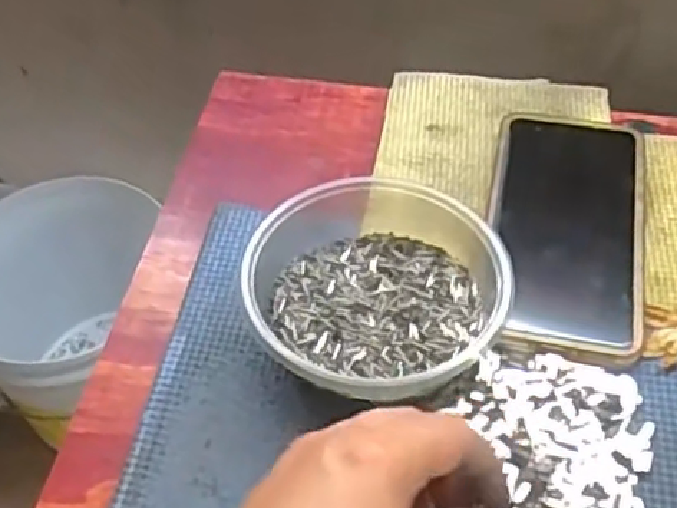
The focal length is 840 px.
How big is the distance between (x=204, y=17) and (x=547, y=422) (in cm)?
53.8

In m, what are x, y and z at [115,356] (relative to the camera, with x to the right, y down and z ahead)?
(-0.108, 0.050, 0.403)

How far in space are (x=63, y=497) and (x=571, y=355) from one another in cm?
23.3

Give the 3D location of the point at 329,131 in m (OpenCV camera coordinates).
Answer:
(-0.006, -0.075, 0.513)

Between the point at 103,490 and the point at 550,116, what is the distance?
0.317 m

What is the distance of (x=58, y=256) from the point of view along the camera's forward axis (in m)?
1.062

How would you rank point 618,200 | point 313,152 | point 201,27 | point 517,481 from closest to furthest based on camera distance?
point 517,481 < point 618,200 < point 313,152 < point 201,27

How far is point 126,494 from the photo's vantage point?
34.8 centimetres

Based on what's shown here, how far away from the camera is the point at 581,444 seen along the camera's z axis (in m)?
0.356

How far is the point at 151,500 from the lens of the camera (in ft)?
1.142

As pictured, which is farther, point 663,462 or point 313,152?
point 313,152

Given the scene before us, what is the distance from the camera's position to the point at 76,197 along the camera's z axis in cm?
105.6

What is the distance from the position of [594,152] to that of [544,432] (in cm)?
17.5

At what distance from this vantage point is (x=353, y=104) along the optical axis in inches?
20.69

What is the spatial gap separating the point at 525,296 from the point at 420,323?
0.058 meters

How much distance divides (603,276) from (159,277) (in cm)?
22.2

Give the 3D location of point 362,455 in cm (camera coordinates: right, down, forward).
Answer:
(0.7, 6.2, 25.9)

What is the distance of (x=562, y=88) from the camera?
519 millimetres

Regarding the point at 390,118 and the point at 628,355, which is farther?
the point at 390,118

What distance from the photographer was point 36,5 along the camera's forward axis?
0.886 meters

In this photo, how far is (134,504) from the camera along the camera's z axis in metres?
0.347

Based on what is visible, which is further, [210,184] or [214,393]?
[210,184]

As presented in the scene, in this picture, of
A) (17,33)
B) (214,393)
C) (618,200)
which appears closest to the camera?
(214,393)
